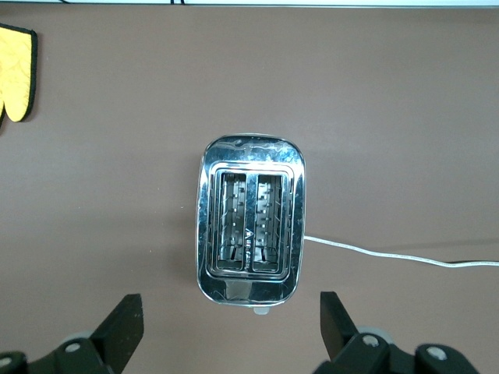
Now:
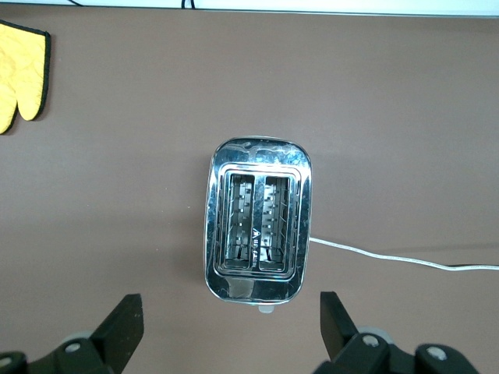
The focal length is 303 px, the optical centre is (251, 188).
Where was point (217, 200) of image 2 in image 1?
[208, 200]
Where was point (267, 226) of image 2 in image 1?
[262, 225]
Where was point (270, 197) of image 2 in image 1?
[263, 196]
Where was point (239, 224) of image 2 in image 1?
[233, 224]
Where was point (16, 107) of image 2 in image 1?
[3, 108]
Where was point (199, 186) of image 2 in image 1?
[192, 186]
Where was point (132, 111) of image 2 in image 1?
[122, 110]
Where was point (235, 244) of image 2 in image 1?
[230, 244]
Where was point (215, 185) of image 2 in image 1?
[206, 185]
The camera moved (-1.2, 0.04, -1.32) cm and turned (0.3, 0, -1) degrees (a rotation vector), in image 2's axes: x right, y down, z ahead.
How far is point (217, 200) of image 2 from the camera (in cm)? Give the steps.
Match in image 1: (208, 200)
Lens distortion: small
Corrected for the turn = (208, 200) rotated by (-0.3, 0, 1) degrees = (208, 201)
Shift in x = 208 - 217 = -9 px, too small to triangulate
Estimated depth ≈ 44.2 cm
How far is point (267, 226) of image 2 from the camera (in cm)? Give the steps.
Match in image 1: (262, 225)
Lens distortion: small
Corrected for the turn = (262, 225) rotated by (-0.3, 0, 1) degrees = (261, 227)
Shift in x = 261 - 267 = -6 px, too small to triangulate
Estimated depth ≈ 52.9 cm
